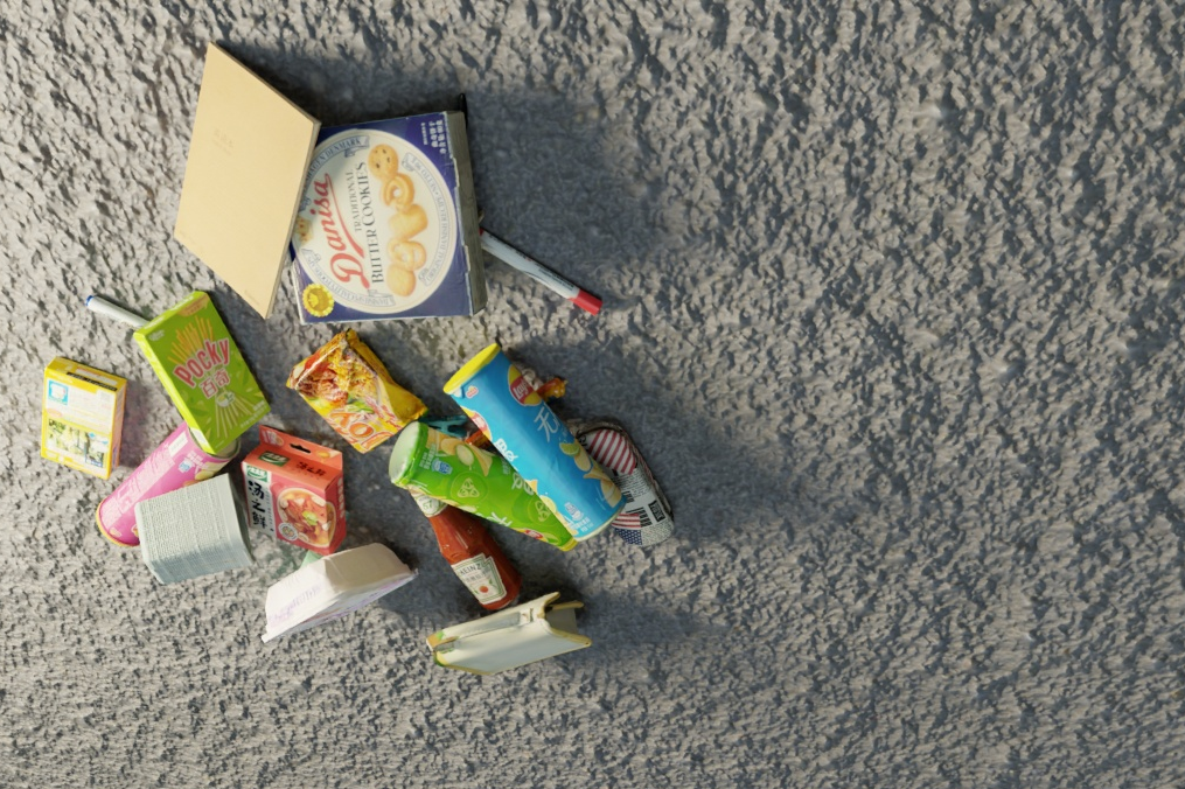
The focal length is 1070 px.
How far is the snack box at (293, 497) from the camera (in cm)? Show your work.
Edges: (261, 425), (333, 552)
Real size ≈ 16.8 cm
Size in pixels = √((333 - 261)² + (552 - 425)²) = 146 px
Depth = focal length · real size / size in pixels = 1070 · 16.8 / 146 = 123.1 cm
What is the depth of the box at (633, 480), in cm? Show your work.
Edges: (601, 419), (652, 545)
Real size ≈ 14.6 cm
Size in pixels = √((652 - 601)² + (545 - 419)²) = 136 px
Depth = focal length · real size / size in pixels = 1070 · 14.6 / 136 = 114.9 cm
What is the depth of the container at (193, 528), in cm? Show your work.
Edges: (140, 551), (242, 518)
Real size ≈ 12.2 cm
Size in pixels = √((242 - 140)² + (551 - 518)²) = 107 px
Depth = focal length · real size / size in pixels = 1070 · 12.2 / 107 = 122.0 cm
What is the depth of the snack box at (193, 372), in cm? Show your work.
Edges: (166, 309), (242, 433)
Real size ≈ 15.5 cm
Size in pixels = √((242 - 166)² + (433 - 309)²) = 145 px
Depth = focal length · real size / size in pixels = 1070 · 15.5 / 145 = 114.4 cm
